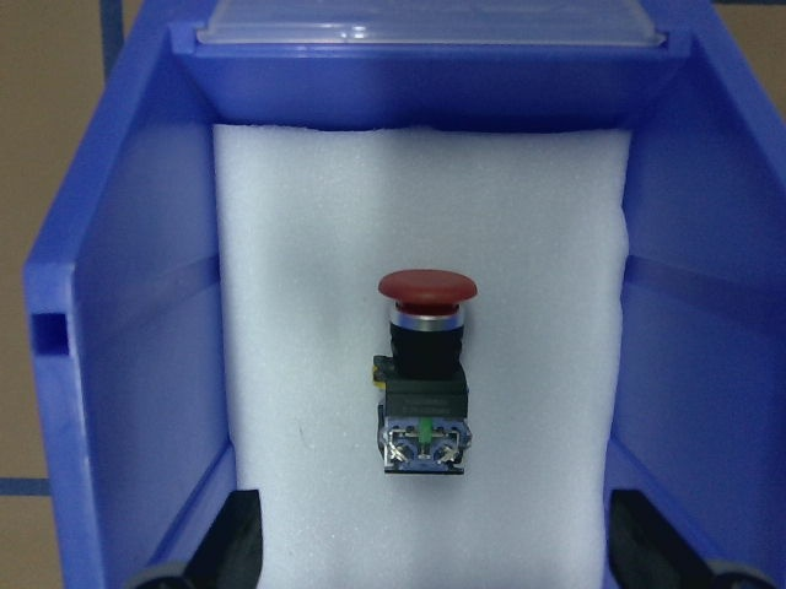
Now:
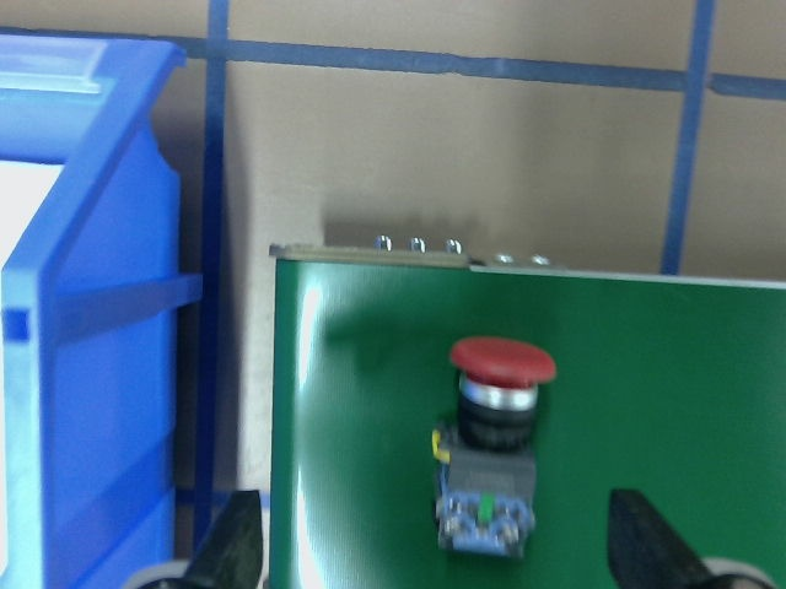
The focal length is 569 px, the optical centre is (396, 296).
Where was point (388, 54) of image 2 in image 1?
out of view
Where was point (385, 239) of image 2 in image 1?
out of view
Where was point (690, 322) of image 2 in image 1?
out of view
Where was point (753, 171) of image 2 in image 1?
out of view
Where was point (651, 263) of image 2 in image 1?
out of view
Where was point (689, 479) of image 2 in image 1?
out of view
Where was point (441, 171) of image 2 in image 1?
out of view
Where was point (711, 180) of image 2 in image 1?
out of view
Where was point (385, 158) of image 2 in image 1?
out of view
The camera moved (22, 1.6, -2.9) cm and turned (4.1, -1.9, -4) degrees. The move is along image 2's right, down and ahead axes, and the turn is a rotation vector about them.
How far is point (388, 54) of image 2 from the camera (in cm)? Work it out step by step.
Match in image 1: out of view, so can't triangulate
Estimated depth ≈ 28.4 cm
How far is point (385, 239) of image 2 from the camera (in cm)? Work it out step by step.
Match in image 1: out of view, so can't triangulate
Estimated depth ≈ 29.0 cm
